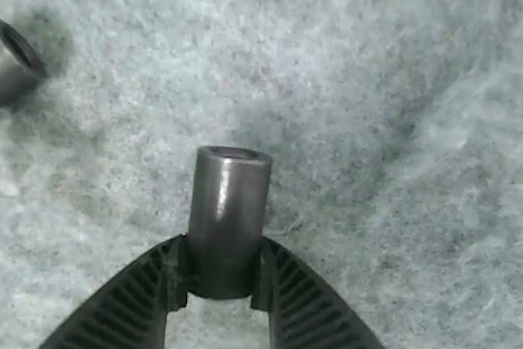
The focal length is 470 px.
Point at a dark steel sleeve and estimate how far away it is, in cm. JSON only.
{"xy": [226, 207], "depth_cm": 11.3}
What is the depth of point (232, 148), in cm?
12.7
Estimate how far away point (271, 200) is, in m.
0.13
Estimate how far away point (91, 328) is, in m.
0.09
